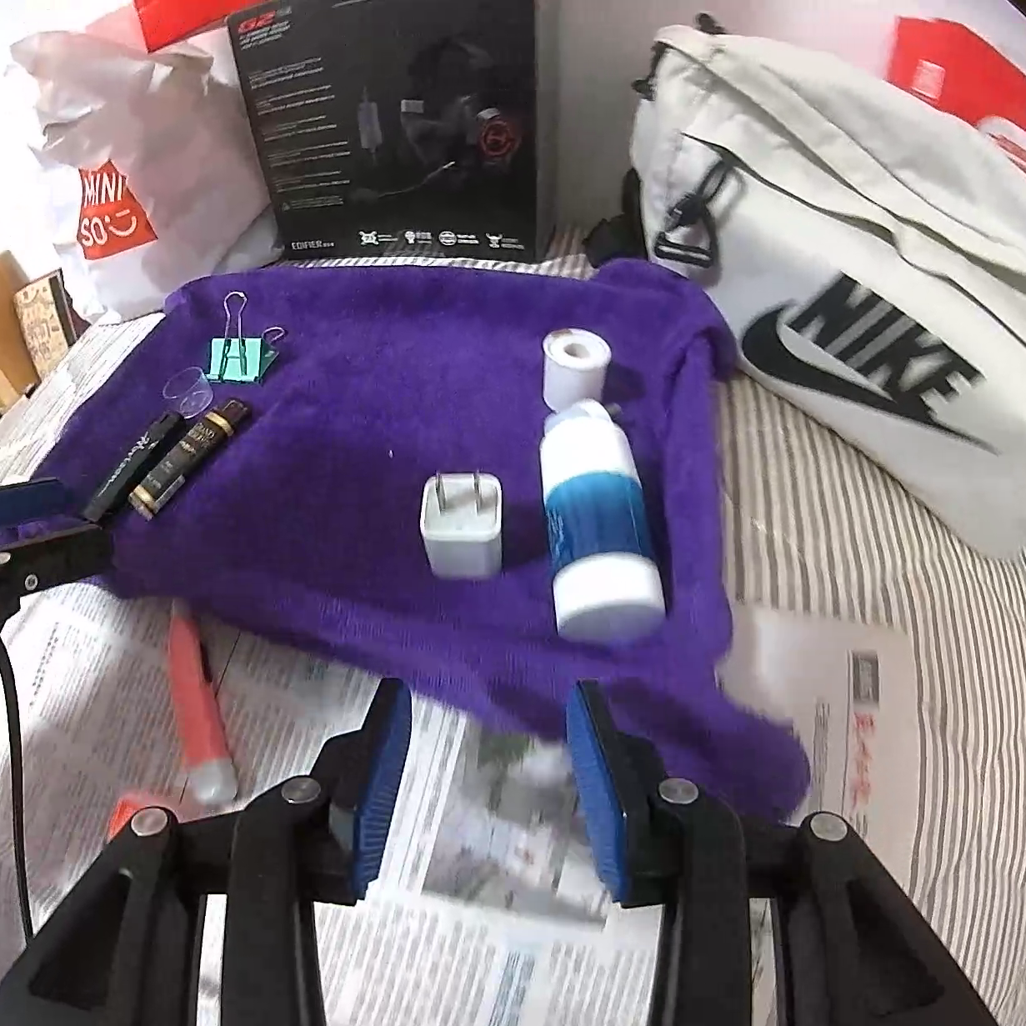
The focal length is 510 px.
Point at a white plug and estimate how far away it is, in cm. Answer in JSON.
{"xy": [462, 521], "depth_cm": 17.1}
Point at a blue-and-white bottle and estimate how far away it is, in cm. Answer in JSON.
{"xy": [600, 530], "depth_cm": 16.0}
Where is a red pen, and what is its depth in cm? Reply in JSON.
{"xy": [196, 702], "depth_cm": 16.3}
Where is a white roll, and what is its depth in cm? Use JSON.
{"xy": [575, 365], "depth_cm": 20.7}
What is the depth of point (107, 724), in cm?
16.8
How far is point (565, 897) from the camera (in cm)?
13.6
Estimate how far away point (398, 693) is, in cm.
10.9
